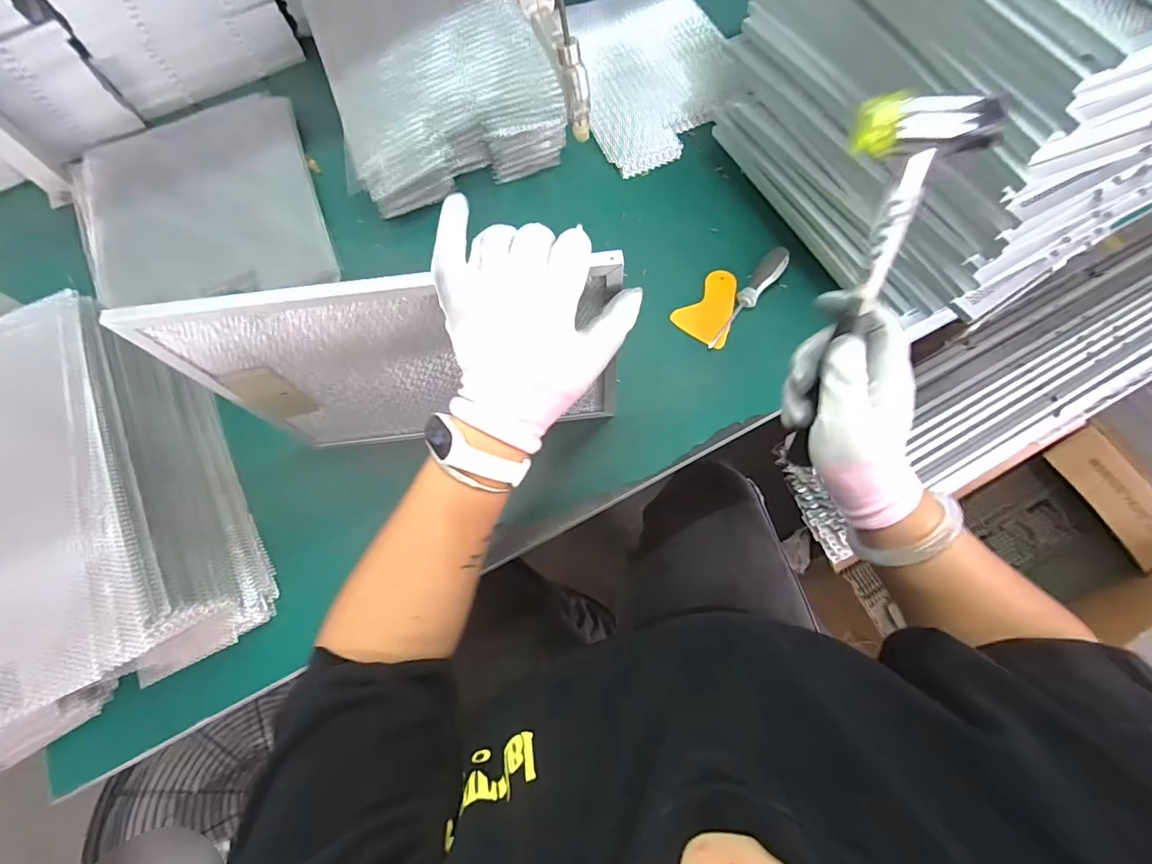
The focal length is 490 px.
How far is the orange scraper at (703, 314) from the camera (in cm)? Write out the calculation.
Edges: (732, 274), (690, 336)
Actual size parallel to the image plane ≈ 9.2 cm
Size in the image = √((732 − 690)² + (336 − 274)²) = 75 px
Distance = focal length × actual size / size in the image = 490 × 9.2 / 75 = 60.1 cm
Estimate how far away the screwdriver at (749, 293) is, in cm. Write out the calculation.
Edges: (788, 250), (707, 344)
Actual size parallel to the image plane ≈ 14.9 cm
Size in the image = √((788 − 707)² + (344 − 250)²) = 124 px
Distance = focal length × actual size / size in the image = 490 × 14.9 / 124 = 58.9 cm
